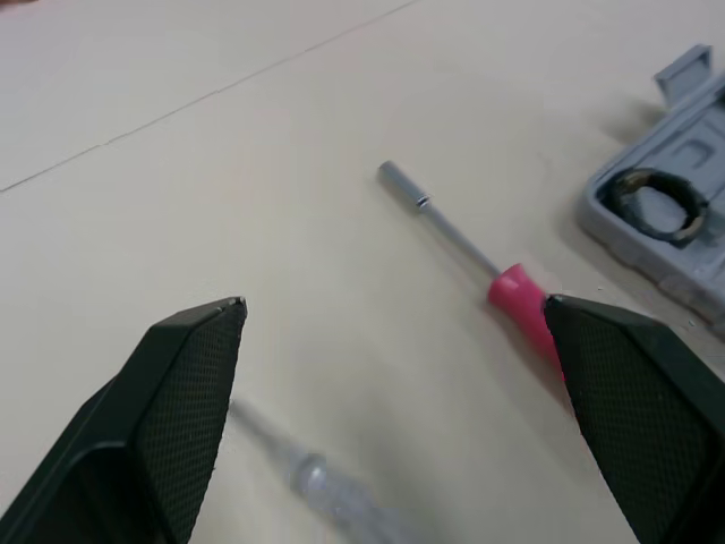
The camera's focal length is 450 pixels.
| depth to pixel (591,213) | 207 millimetres |
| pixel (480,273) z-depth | 204 millimetres |
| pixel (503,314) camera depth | 194 millimetres |
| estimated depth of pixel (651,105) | 263 millimetres |
